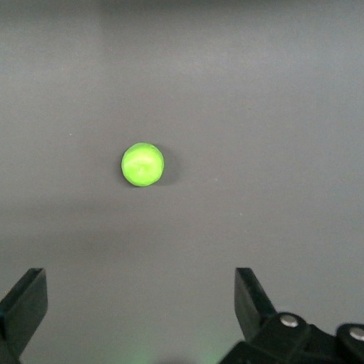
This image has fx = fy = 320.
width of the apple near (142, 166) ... 0.078 metres
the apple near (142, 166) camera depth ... 0.552 metres
